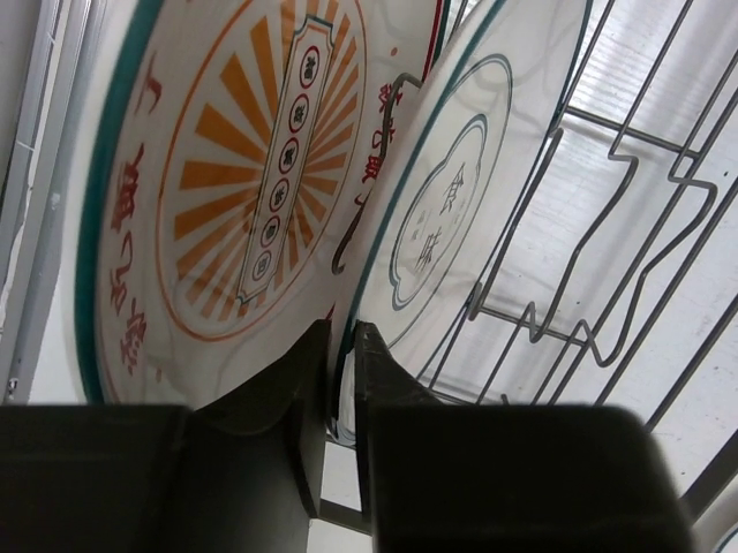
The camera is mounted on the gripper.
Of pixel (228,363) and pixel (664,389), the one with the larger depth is pixel (664,389).
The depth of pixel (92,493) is 3.0 cm.
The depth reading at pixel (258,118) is 12.3 cm.
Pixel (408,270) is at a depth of 16.8 cm.
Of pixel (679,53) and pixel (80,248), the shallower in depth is pixel (80,248).
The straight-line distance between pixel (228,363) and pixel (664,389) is 27.0 cm.
